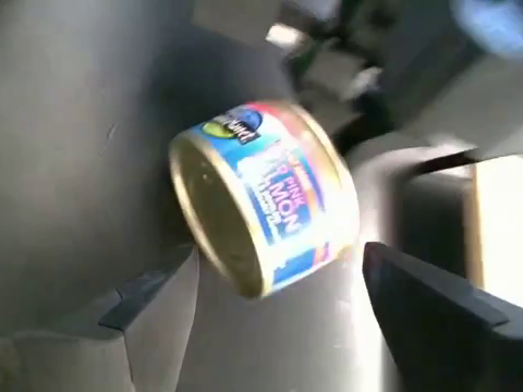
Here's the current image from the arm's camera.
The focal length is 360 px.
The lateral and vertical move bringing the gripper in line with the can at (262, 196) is 0.7 cm left and 1.4 cm up.
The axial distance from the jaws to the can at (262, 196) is 1.6 cm.
